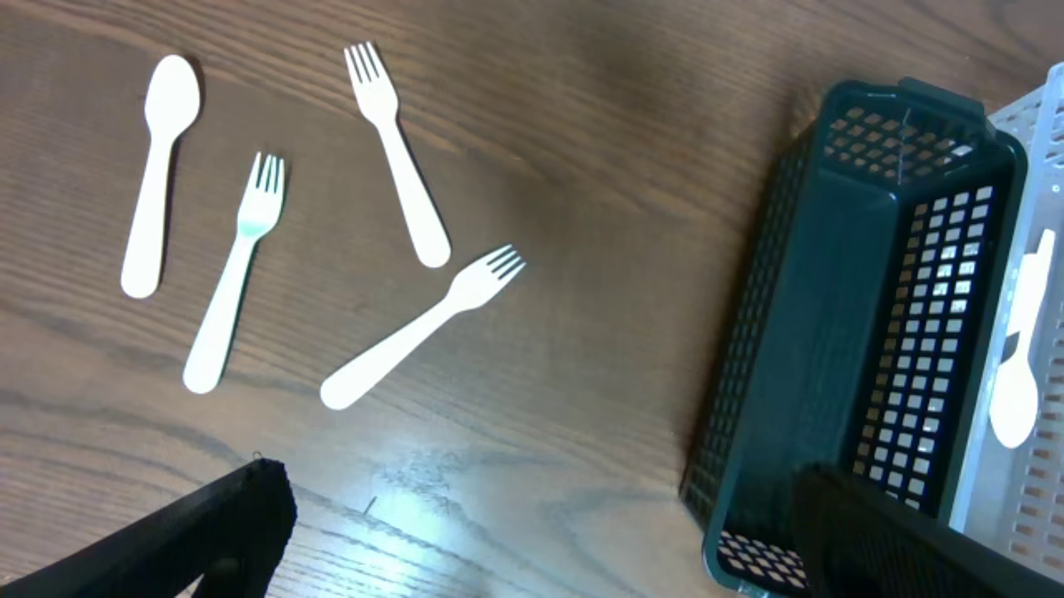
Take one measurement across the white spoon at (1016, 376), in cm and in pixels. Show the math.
Actual size ≈ 14.2 cm
Opposite edges: (1009, 447), (1029, 254)
Size in pixels = √((1029 − 1009)² + (447 − 254)²) = 194 px
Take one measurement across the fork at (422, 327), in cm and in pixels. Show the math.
Actual size ≈ 16.1 cm
Opposite edges: (326, 405), (515, 253)
Size in pixels = √((515 − 326)² + (405 − 253)²) = 243 px
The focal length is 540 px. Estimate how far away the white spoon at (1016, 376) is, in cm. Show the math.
Distance = focal length × actual size / size in pixels = 540 × 14.2 / 194 = 39.5 cm
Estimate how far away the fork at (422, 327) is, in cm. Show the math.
Distance = focal length × actual size / size in pixels = 540 × 16.1 / 243 = 35.8 cm
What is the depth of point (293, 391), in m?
0.354
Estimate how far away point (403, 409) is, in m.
0.359
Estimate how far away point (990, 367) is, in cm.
29.9
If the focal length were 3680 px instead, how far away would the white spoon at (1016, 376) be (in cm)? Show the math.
Distance = focal length × actual size / size in pixels = 3680 × 14.2 / 194 = 269.4 cm
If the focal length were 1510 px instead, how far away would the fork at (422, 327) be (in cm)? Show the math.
Distance = focal length × actual size / size in pixels = 1510 × 16.1 / 243 = 100.0 cm
